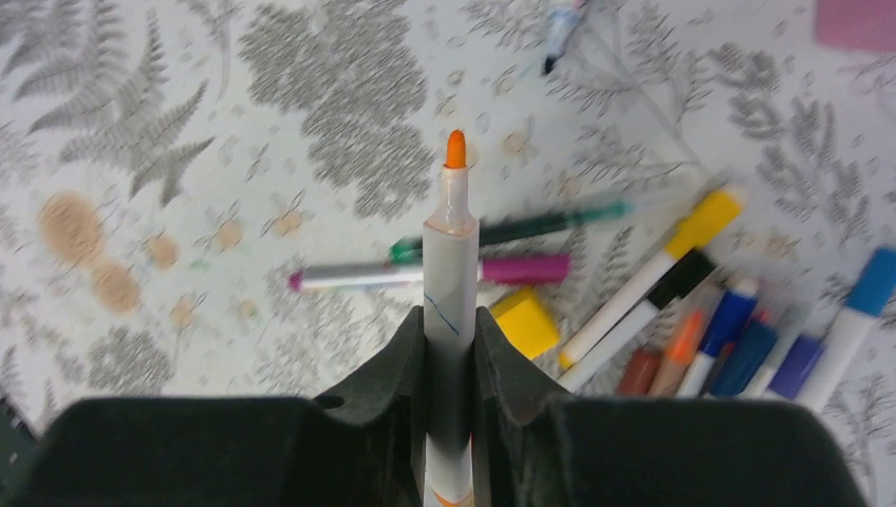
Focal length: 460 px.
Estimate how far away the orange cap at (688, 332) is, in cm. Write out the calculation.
Real size ≈ 2.7 cm
Endpoints: (676, 363), (697, 310)
Apparent size = sqrt((697 - 676)^2 + (363 - 310)^2) = 57 px
Distance from the camera = focal length * real size / apparent size = 460 * 2.7 / 57 = 21.8 cm
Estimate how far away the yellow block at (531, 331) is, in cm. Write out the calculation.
Real size ≈ 3.1 cm
Endpoints: (508, 296), (545, 351)
Apparent size = sqrt((545 - 508)^2 + (351 - 296)^2) = 66 px
Distance from the camera = focal length * real size / apparent size = 460 * 3.1 / 66 = 21.6 cm
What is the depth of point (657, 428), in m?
0.033
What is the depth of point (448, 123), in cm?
21.8
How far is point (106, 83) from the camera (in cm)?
23.6
